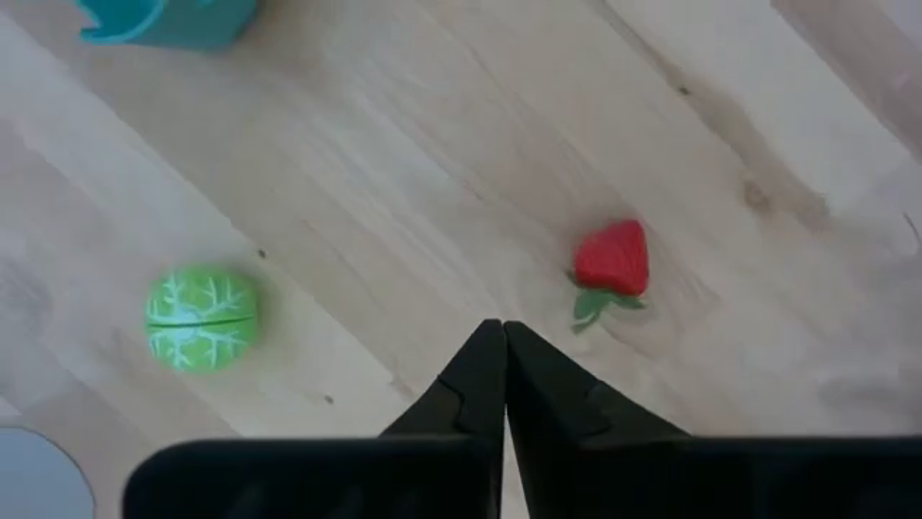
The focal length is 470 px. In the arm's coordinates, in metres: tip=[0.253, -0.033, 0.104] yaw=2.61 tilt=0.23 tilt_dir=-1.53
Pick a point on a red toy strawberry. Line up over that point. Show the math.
Red toy strawberry: pixel (610, 260)
Where the gripper would land: (518, 268)
Gap right in the image ~ 0.038 m
Gap up in the image ~ 0.008 m
Image right, in the arm's axes = (cos(yaw), sin(yaw)) = (cos(2.61), sin(2.61)) = (-0.862, 0.507)
Image up, in the arm's axes = (-sin(yaw), cos(yaw)) = (-0.507, -0.862)
Move = gap right * image right + gap up * image up = 0.038 * (-0.862, 0.507) + 0.008 * (-0.507, -0.862) = (-0.037, 0.012) m
Goal = tip + move = (0.253, -0.033) + (-0.037, 0.012) = (0.216, -0.021) m
Length of the move = sqrt((-0.037)**2 + 0.012**2) = 0.039 m
Already lined up (within 0.02 m)? 0.039 >= 0.02, so no
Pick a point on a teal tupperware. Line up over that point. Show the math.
Teal tupperware: pixel (188, 23)
Where the gripper would land: (518, 268)
Gap right in the image ~ -0.120 m
Gap up in the image ~ 0.098 m
Image right, in the arm's axes = (cos(yaw), sin(yaw)) = (cos(2.61), sin(2.61)) = (-0.862, 0.507)
Image up, in the arm's axes = (-sin(yaw), cos(yaw)) = (-0.507, -0.862)
Move = gap right * image right + gap up * image up = -0.120 * (-0.862, 0.507) + 0.098 * (-0.507, -0.862) = (0.054, -0.145) m
Goal = tip + move = (0.253, -0.033) + (0.054, -0.145) = (0.307, -0.178) m
Length of the move = sqrt(0.054**2 + (-0.145)**2) = 0.155 m
Already lined up (within 0.02 m)? 0.155 >= 0.02, so no
